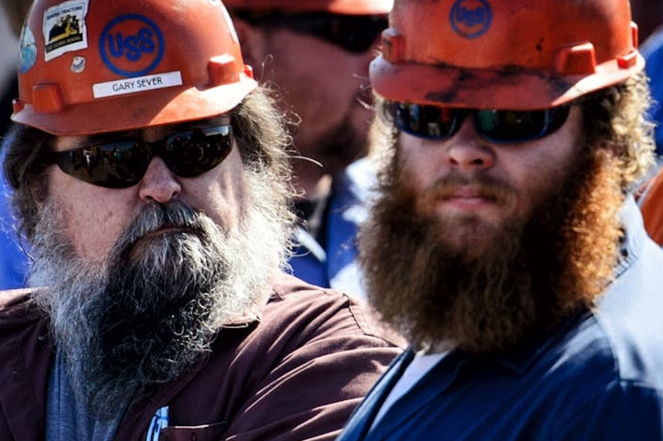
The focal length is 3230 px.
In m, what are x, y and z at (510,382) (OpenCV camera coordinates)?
(0.26, 0.24, 4.69)

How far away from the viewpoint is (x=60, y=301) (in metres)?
6.61

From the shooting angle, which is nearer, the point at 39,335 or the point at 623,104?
the point at 623,104

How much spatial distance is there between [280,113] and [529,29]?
2.96 m

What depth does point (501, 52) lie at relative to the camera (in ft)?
16.1

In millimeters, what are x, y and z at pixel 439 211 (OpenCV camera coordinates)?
(170, -15, 5069)

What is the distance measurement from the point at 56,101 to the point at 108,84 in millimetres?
151

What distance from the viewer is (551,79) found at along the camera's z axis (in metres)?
4.91

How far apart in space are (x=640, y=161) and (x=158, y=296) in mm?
1515

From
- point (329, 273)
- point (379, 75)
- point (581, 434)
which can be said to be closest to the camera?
point (581, 434)

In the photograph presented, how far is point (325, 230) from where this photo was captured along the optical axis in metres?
8.41

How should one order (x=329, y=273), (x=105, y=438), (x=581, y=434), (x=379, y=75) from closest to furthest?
1. (x=581, y=434)
2. (x=379, y=75)
3. (x=105, y=438)
4. (x=329, y=273)

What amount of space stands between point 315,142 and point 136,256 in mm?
2189

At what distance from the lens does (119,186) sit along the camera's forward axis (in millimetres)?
6621

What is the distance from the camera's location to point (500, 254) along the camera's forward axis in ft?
16.1

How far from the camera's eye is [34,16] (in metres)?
6.74

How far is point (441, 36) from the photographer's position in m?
4.99

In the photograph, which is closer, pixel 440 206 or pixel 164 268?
pixel 440 206

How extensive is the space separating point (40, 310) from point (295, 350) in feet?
2.28

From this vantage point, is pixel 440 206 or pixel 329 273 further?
pixel 329 273

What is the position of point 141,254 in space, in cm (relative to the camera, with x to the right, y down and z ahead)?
(-39, 7, 656)

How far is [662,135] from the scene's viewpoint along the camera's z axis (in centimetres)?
1109

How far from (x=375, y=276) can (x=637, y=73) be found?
22.5 inches
